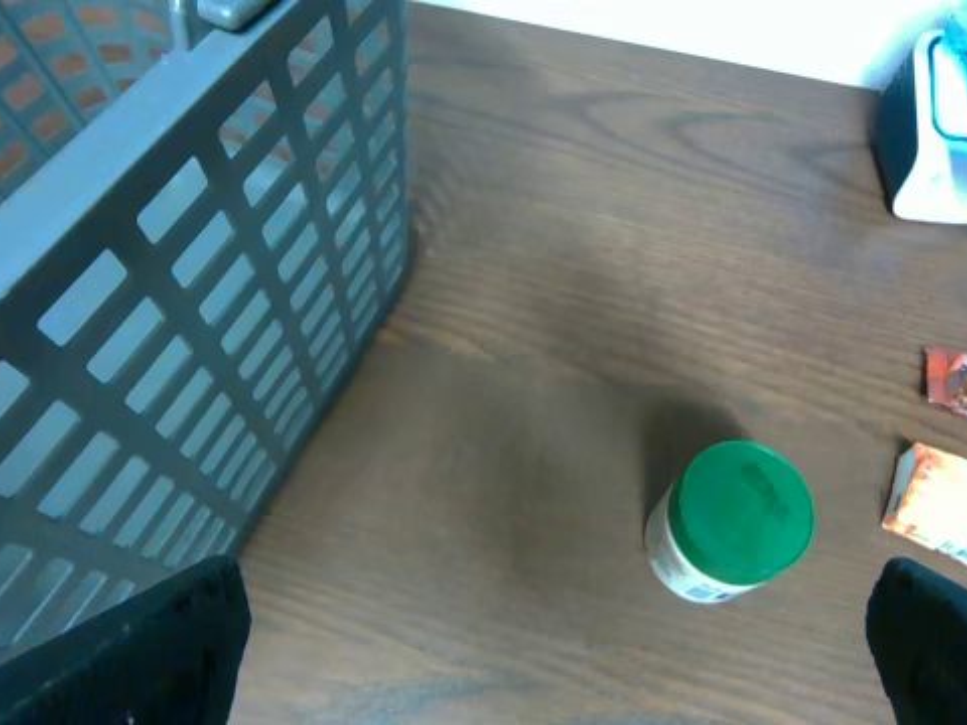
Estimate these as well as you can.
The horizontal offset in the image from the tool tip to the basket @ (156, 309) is 117 mm to the left.
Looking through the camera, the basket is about 193 mm away.
